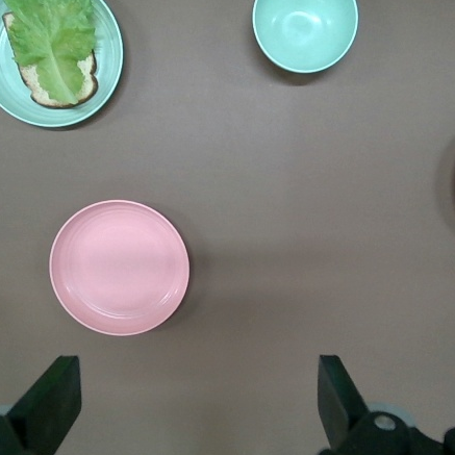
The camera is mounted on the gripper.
**Question:** Quick check: is the pink plate seen at (120, 270) too wide for fingers that open to 46 centimeters?
**Answer:** No

**Question:** For the green bowl seen at (304, 8), the stationary target, which direction must the pink plate seen at (120, 270) be moved horizontally in the image?
**Answer:** right

**Question:** Looking from the pink plate seen at (120, 270) in the image, is the green bowl seen at (304, 8) up or down?
**Answer:** up

